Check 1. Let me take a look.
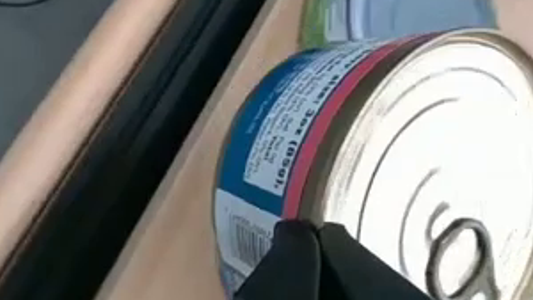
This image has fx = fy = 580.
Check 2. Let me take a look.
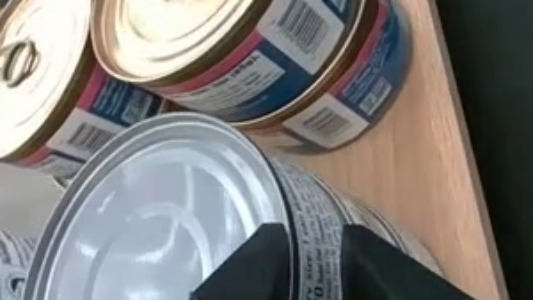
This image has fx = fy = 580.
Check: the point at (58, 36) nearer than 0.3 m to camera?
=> yes
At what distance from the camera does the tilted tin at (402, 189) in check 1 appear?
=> That's 0.124 m.
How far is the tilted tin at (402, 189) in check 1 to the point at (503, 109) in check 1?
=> They're about 0.034 m apart.
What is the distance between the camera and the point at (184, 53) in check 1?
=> Roughly 0.222 m.
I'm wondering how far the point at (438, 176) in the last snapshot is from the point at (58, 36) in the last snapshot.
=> ~0.148 m
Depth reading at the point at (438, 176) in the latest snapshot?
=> 0.195 m, roughly.
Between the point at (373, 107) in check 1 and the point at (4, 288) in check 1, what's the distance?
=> That's roughly 0.134 m.
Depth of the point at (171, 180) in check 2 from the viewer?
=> Close to 0.132 m.
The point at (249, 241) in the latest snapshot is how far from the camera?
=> Looks like 0.095 m.
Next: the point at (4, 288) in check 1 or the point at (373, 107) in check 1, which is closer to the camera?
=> Closer: the point at (373, 107) in check 1
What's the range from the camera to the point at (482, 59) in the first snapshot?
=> Estimated at 0.128 m.
